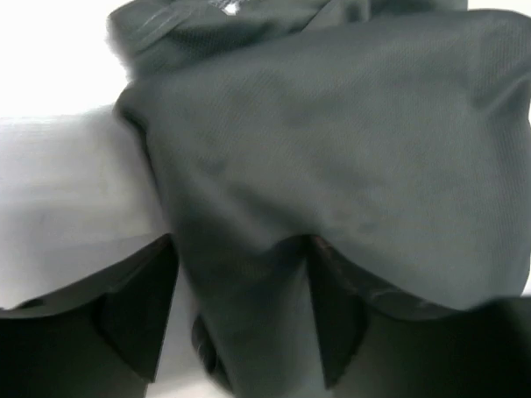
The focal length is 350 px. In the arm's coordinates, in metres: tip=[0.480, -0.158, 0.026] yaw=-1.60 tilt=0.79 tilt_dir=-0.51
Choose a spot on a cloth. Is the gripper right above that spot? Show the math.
Cloth: at (354, 122)
Where the gripper would land: (241, 242)
Error right in the image ≈ 0.045 m
Error up in the image ≈ 0.050 m
Image right, in the arm's axes = (cos(yaw), sin(yaw)) = (cos(-1.60), sin(-1.60)) = (-0.029, -1.000)
Image up, in the arm's axes = (-sin(yaw), cos(yaw)) = (1.000, -0.029)
Move = error right * image right + error up * image up = 0.045 * (-0.029, -1.000) + 0.050 * (1.000, -0.029) = (0.049, -0.046) m
Target = tip + move = (0.480, -0.158) + (0.049, -0.046) = (0.529, -0.204) m
Distance to move = sqrt(0.049^2 + (-0.046)^2) = 0.067 m
Lined up (within 0.02 m)? 0.067 >= 0.02, so no
